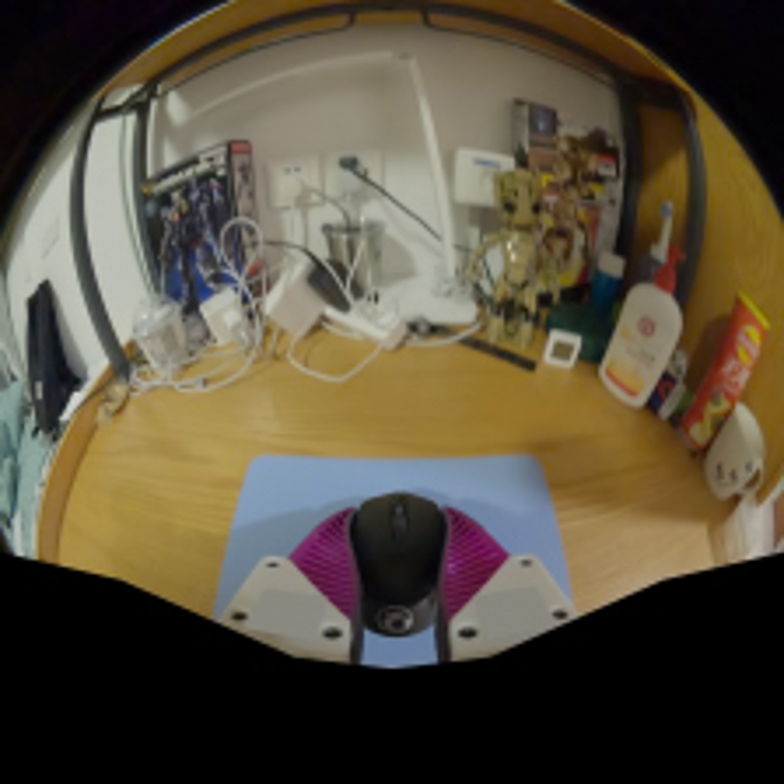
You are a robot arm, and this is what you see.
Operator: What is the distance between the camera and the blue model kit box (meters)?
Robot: 0.316 m
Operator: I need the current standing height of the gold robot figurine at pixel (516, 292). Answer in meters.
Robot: 0.217 m
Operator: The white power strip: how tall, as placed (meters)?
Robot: 0.042 m
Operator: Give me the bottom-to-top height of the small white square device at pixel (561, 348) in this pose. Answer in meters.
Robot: 0.040 m
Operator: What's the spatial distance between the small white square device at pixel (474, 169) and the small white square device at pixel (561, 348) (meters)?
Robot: 0.275 m
